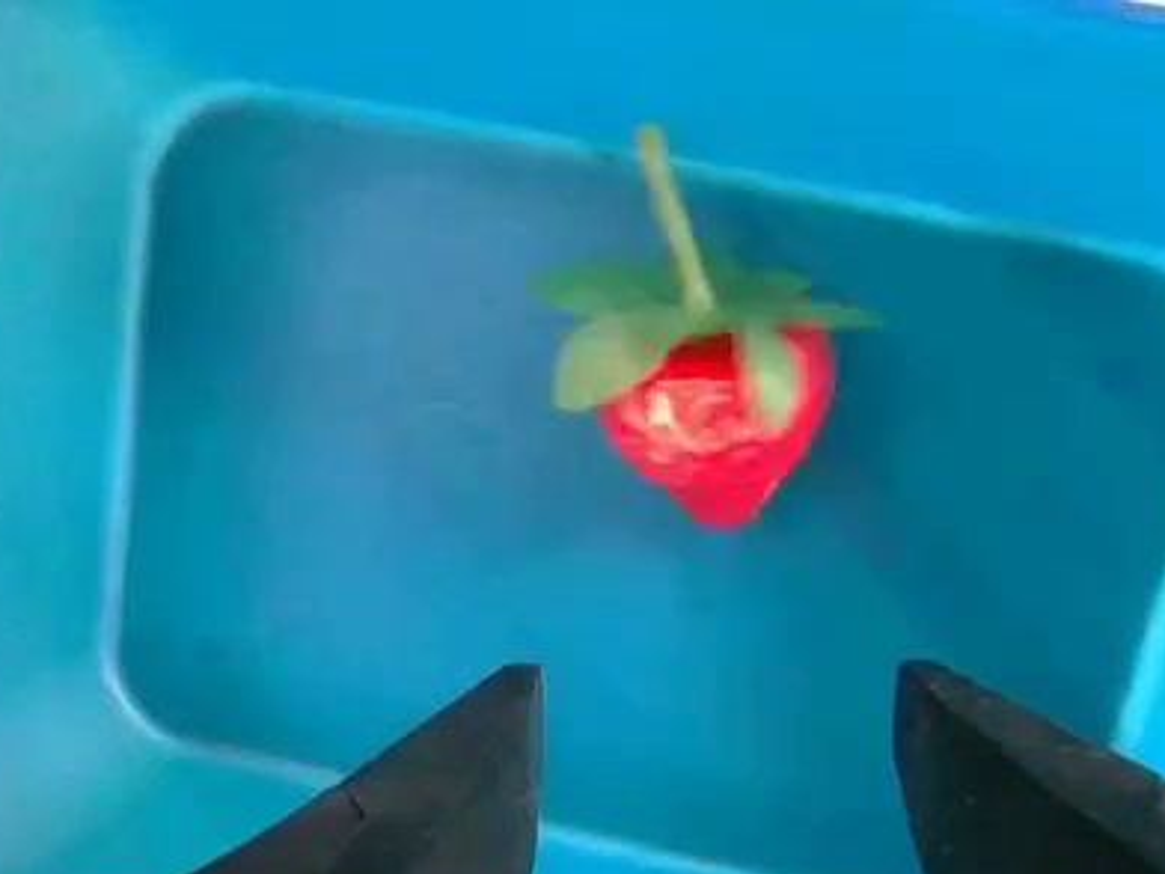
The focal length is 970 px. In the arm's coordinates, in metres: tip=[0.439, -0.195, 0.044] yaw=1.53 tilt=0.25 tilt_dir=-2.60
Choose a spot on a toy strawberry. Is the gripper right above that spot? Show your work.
Toy strawberry: at (705, 423)
Spot straight below the gripper: (746, 610)
Offset right in the picture ≈ -0.005 m
Offset up in the picture ≈ 0.031 m
Picture right, in the arm's axes = (cos(yaw), sin(yaw)) = (cos(1.53), sin(1.53)) = (0.041, 0.999)
Picture up, in the arm's axes = (-sin(yaw), cos(yaw)) = (-0.999, 0.041)
Move = offset right * picture right + offset up * picture up = -0.005 * (0.041, 0.999) + 0.031 * (-0.999, 0.041) = (-0.031, -0.004) m
Goal = tip + move = (0.439, -0.195) + (-0.031, -0.004) = (0.408, -0.199) m
Length of the move = sqrt((-0.031)^2 + (-0.004)^2) = 0.031 m
Lined up (within 0.02 m)? 0.031 >= 0.02, so no
